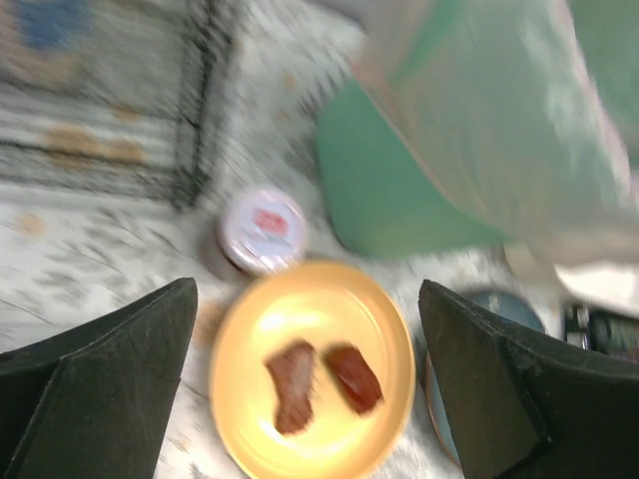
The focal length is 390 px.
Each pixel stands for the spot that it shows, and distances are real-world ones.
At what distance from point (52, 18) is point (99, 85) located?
0.373ft

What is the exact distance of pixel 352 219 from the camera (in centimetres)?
36.1

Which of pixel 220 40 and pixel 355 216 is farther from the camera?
pixel 220 40

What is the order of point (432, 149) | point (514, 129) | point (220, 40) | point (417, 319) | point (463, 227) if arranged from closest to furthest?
1. point (514, 129)
2. point (432, 149)
3. point (463, 227)
4. point (220, 40)
5. point (417, 319)

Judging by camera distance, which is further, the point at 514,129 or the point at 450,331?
the point at 514,129

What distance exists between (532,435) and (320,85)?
1.357ft

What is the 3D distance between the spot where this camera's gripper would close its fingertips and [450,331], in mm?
54

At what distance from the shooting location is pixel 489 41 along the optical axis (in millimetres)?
174

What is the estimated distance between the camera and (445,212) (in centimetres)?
26.3

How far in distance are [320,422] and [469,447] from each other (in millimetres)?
283

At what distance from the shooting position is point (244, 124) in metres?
0.381

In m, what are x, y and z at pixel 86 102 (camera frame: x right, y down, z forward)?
(-0.186, -0.116, 0.320)

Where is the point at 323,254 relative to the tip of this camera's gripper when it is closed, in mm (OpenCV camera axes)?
(14, -6, 246)

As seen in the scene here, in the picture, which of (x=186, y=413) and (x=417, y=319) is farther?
(x=417, y=319)

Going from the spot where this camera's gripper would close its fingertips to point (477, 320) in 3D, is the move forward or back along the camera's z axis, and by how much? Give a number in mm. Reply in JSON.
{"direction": "back", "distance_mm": 47}

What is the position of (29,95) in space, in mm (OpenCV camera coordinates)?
(-221, -116, 303)

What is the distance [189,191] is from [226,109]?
0.091 m

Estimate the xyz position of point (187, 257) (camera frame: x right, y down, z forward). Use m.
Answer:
(-0.107, 0.013, 0.336)

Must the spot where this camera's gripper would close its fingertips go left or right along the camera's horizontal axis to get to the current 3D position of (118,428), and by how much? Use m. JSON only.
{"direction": "left", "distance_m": 0.044}

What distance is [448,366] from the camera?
0.120 meters

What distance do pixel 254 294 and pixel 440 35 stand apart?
23.6 cm

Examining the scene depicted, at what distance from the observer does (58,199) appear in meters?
0.300

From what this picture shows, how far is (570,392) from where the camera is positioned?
0.210 feet

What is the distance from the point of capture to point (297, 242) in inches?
10.93

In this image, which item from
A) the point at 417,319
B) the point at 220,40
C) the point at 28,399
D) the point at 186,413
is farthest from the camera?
the point at 417,319

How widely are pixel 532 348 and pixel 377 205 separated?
0.243 metres

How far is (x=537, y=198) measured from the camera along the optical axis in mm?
189
